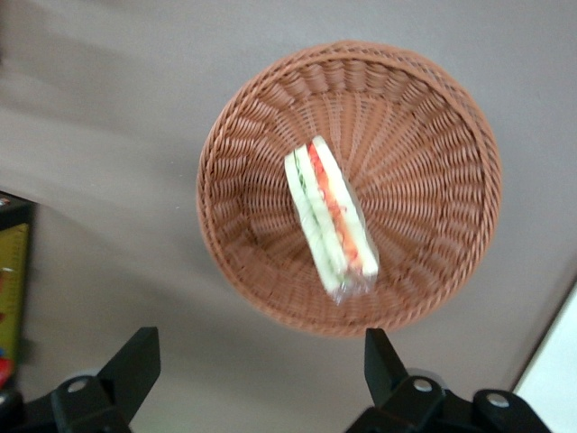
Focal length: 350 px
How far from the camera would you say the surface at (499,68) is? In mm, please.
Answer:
346 millimetres
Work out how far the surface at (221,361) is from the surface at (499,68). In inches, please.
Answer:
18.5 inches
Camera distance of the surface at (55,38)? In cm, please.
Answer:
37.0 centimetres
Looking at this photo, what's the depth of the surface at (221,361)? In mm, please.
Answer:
468 millimetres
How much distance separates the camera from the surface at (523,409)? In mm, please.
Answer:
92 millimetres
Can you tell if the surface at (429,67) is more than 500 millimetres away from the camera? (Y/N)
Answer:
N
